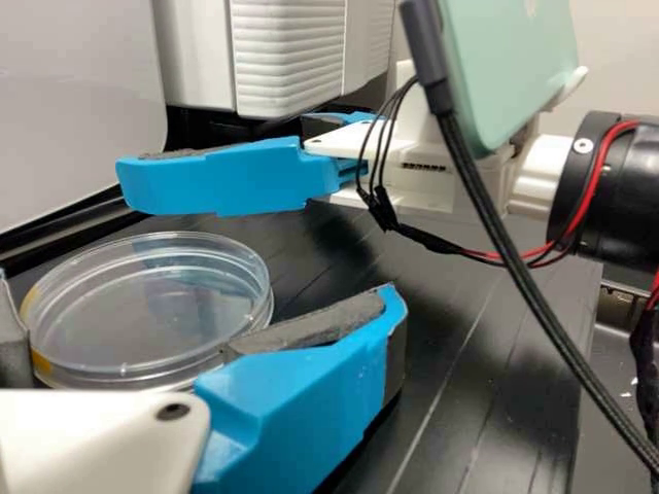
> camera to the spot at (566, 65) distance pls
(in centimetres)
18.8 cm
> Give me the depth of the spot at (459, 290). (in centimetres)
22.6 cm
> does the spot at (48, 342) sit closer to the lens than the spot at (99, 129) does
yes
> how far away is the spot at (320, 55) from the spot at (247, 164)
(in centimetres)
21.0 cm
> Which has the larger depth value, the spot at (430, 424) or the spot at (320, 55)?
the spot at (320, 55)
> Between the spot at (566, 65) and the spot at (48, 342), how far is it? (in centimetres)
22.4 cm
